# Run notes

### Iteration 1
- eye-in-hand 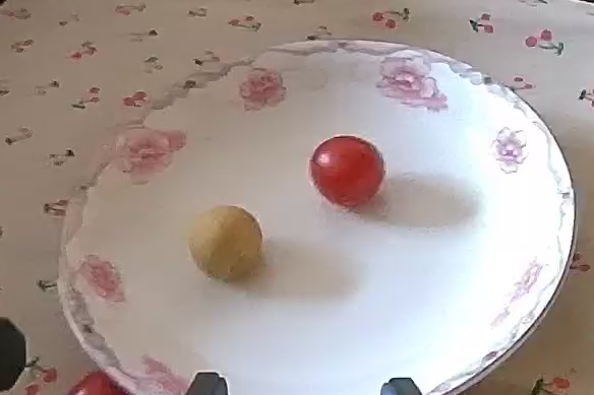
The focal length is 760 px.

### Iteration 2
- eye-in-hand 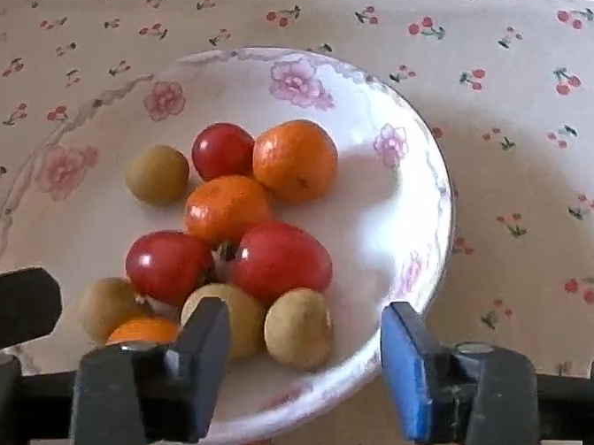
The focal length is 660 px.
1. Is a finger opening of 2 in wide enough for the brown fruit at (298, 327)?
Yes.
